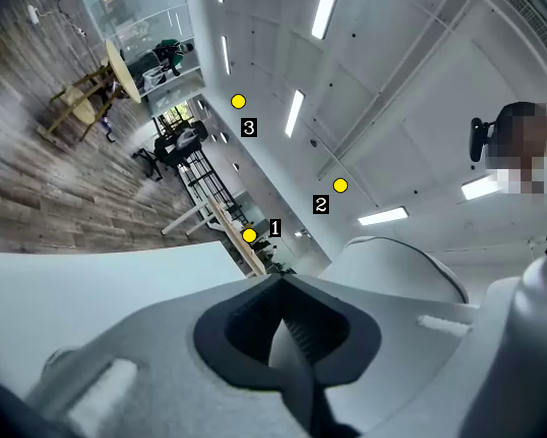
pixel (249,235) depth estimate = 5.55 meters
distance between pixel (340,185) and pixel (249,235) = 3.51 meters
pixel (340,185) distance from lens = 3.59 meters
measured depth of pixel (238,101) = 4.18 meters
